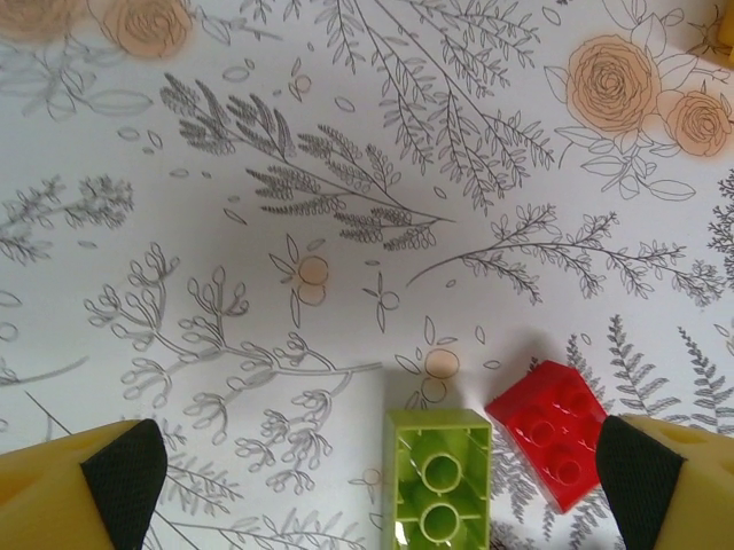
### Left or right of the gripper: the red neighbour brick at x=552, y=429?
right

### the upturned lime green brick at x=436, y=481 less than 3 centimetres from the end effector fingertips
No

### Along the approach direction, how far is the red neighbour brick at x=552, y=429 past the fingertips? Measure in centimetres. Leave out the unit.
3.9

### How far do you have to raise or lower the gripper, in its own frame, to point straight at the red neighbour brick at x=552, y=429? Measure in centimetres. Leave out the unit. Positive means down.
3.6

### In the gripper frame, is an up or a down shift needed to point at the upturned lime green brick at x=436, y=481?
down

